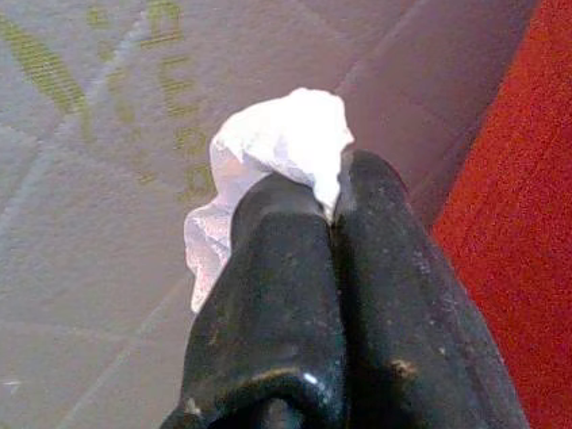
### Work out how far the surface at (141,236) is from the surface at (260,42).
12.2 cm.

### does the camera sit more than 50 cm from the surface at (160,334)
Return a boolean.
False

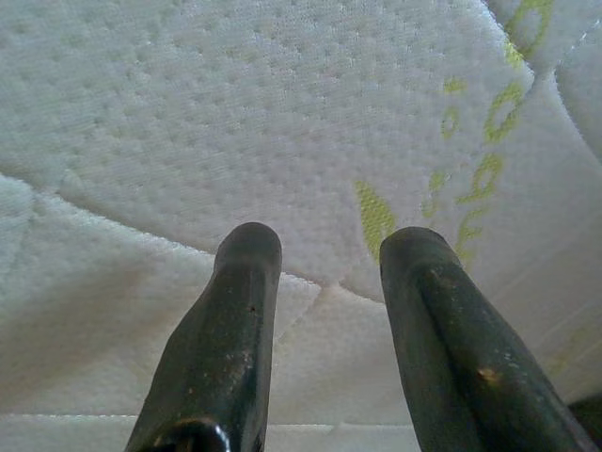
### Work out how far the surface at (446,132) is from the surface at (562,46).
4.6 cm.

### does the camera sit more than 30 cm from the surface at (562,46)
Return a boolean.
False

